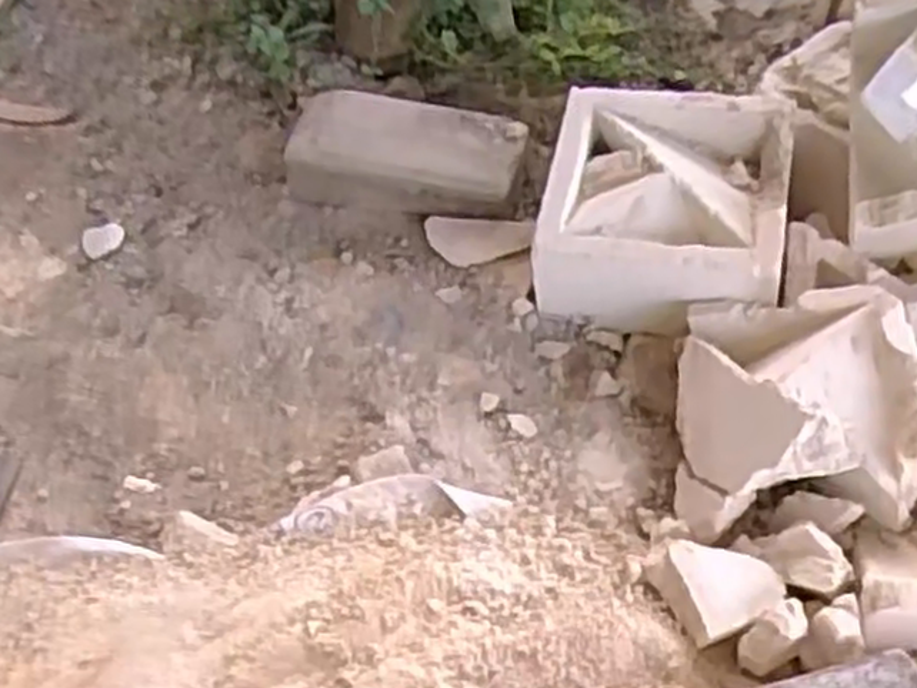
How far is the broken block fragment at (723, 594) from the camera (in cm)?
72.8
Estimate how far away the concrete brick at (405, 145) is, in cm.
99.4
